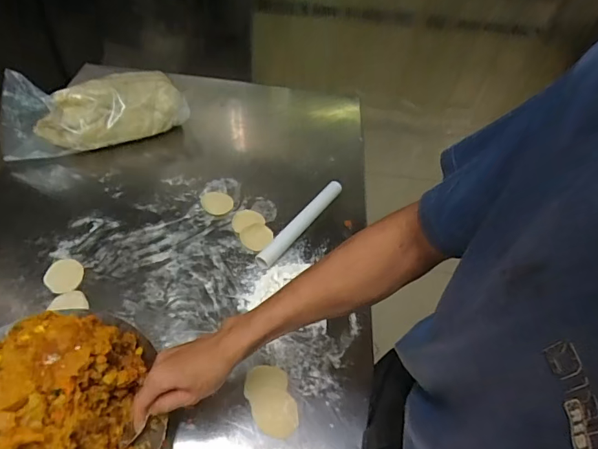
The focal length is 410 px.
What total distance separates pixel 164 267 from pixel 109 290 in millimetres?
103

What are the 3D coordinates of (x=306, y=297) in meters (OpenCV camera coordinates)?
(0.009, 0.086, 0.486)

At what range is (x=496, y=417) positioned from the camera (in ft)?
0.904

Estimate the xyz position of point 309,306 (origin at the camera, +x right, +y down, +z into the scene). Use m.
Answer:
(0.012, 0.097, 0.488)

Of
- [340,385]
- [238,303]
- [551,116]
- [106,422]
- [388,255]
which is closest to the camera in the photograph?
[551,116]

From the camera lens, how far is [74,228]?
0.845 m

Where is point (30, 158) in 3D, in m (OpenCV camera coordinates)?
(-0.629, -0.153, 0.966)

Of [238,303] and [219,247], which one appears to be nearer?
[238,303]

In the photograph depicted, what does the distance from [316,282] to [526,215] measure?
0.813ft

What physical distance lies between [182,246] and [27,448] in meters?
0.427

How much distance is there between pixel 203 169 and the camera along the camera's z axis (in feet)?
3.817

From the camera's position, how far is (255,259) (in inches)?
32.11

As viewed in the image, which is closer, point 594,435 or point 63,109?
point 594,435

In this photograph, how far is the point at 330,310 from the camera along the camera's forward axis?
1.628ft

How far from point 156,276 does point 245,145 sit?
0.554 meters

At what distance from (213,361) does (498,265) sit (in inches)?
13.55

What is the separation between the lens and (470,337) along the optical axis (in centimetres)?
33.5

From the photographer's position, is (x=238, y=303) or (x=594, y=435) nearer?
(x=594, y=435)

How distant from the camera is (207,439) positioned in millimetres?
608

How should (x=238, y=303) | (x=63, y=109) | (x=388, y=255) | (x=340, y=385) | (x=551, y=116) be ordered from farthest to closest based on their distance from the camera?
(x=63, y=109) > (x=238, y=303) > (x=340, y=385) > (x=388, y=255) > (x=551, y=116)

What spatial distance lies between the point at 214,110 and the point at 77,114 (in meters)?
0.343

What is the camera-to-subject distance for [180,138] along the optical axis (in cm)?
110.3

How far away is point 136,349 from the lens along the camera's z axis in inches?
24.57
